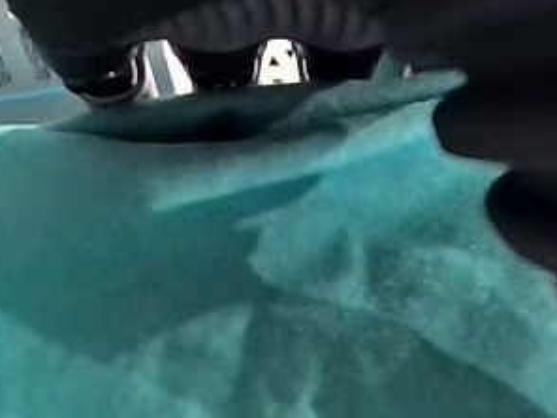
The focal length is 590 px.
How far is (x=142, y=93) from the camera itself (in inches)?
4.95

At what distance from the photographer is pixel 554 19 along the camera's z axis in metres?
0.06

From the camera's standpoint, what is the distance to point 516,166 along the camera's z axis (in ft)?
0.21

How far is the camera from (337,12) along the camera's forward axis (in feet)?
0.30

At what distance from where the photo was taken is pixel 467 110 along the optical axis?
6.8cm

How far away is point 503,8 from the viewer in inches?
2.24
